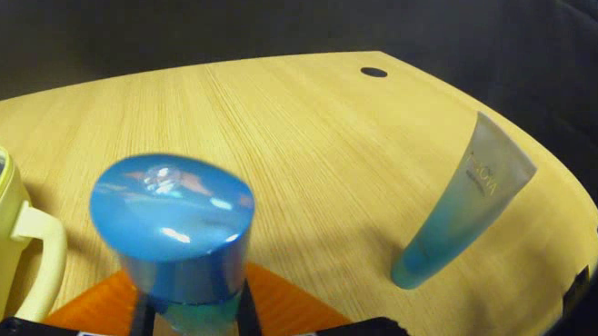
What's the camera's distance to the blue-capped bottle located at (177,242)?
65 mm.
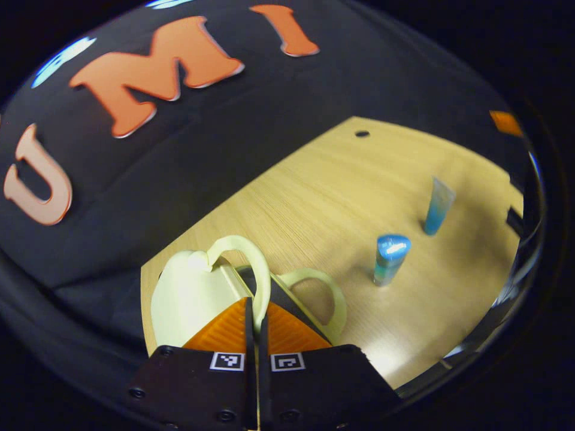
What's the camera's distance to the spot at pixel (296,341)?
81 mm.
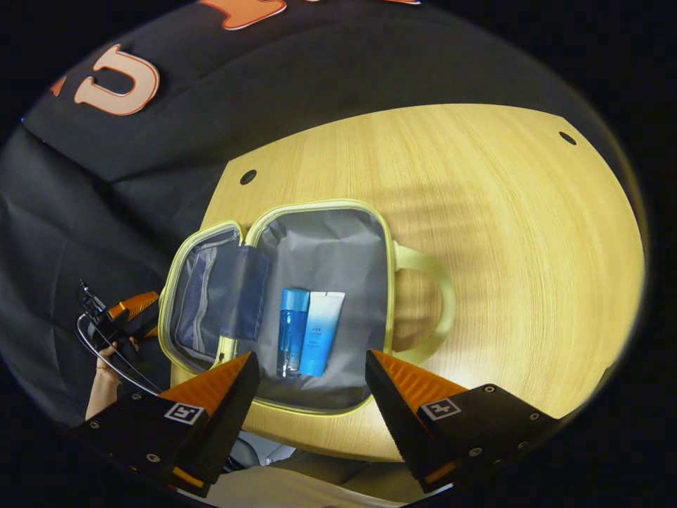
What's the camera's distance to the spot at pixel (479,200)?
302 mm.
